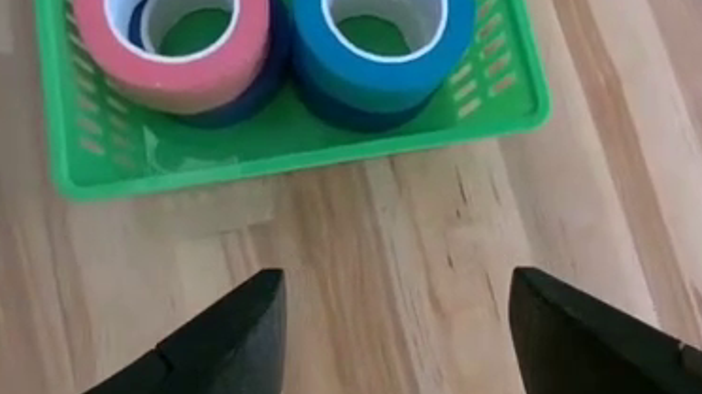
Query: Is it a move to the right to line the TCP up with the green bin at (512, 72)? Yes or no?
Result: Yes.
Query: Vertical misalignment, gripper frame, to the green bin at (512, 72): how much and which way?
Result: Up by 2 centimetres.
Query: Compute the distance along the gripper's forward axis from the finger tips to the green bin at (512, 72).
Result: 11 centimetres.
